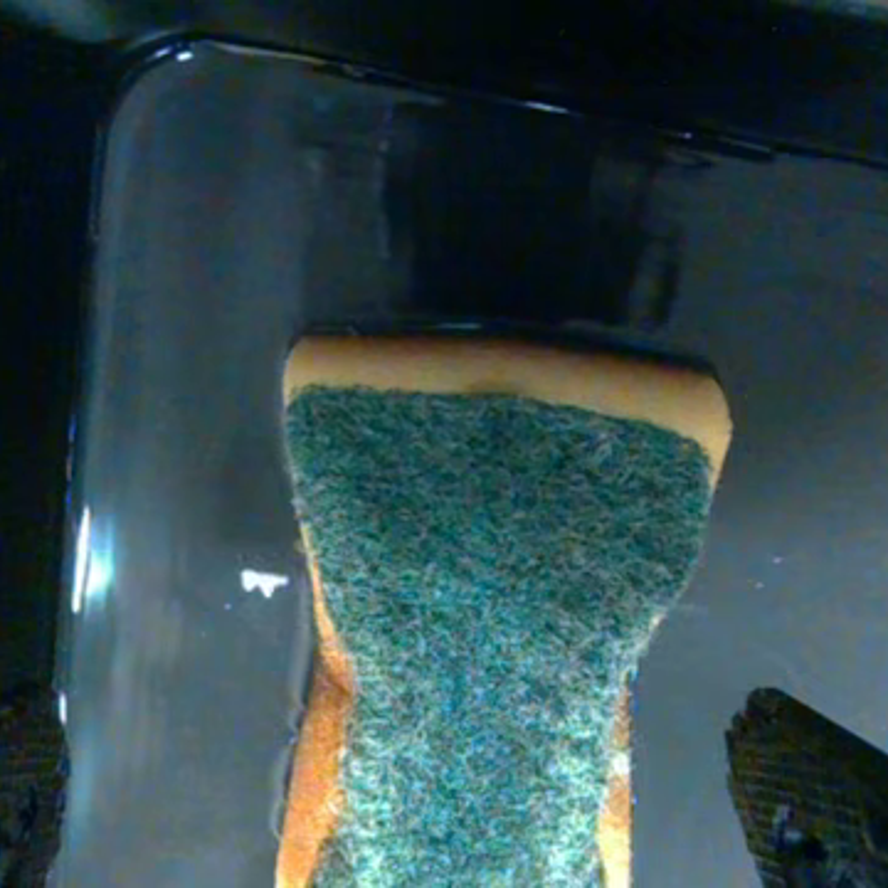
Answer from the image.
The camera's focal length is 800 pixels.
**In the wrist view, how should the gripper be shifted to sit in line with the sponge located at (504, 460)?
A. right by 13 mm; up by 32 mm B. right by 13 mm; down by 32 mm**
A. right by 13 mm; up by 32 mm

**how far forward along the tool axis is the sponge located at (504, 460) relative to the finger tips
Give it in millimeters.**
7 mm

